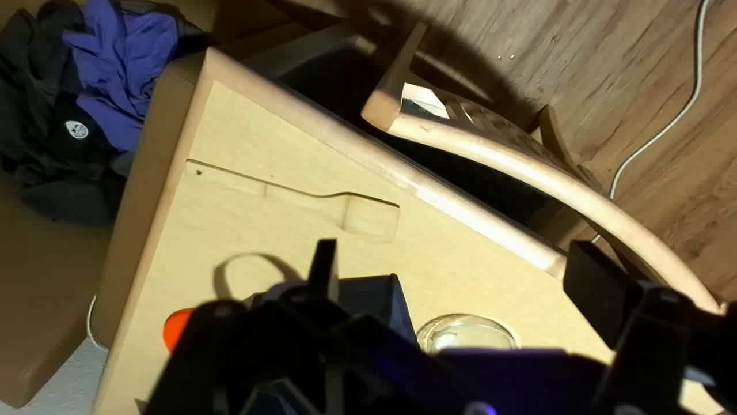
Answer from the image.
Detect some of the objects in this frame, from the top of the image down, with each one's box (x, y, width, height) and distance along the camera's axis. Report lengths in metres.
1. purple cloth: [63, 0, 115, 151], 0.744 m
2. black jacket: [0, 0, 124, 225], 0.863 m
3. wooden chair: [362, 23, 358, 289], 0.431 m
4. clear glass bowl: [417, 314, 102, 40], 0.654 m

